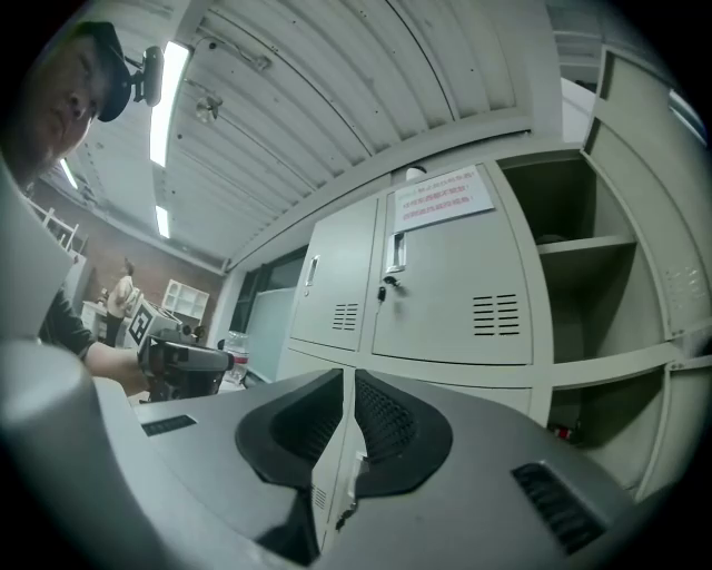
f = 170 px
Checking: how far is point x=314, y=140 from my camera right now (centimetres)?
115.9
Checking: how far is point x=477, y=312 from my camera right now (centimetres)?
22.1
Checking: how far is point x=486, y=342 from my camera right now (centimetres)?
19.9
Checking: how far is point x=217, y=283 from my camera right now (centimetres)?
364.0
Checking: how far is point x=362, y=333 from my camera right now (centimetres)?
33.7
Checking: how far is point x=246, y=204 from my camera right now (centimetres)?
194.5
